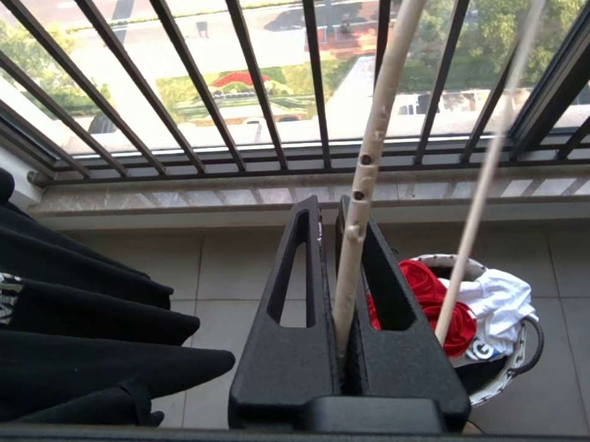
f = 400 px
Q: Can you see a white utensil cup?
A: no
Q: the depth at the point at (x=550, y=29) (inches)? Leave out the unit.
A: 30.3
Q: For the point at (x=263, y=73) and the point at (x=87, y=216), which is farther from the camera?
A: point at (x=87, y=216)
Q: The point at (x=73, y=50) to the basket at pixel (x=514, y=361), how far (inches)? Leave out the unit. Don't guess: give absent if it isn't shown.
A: 46.3
